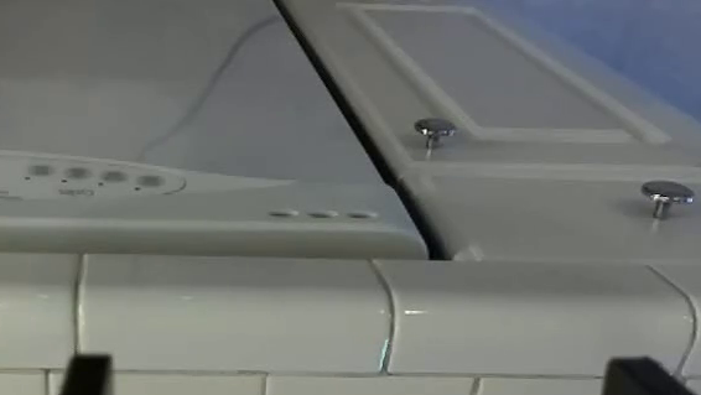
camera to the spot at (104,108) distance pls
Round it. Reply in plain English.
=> It's about 68 centimetres away.
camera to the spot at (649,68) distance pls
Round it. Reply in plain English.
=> It's about 140 centimetres away.
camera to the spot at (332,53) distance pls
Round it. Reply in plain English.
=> It's about 90 centimetres away.
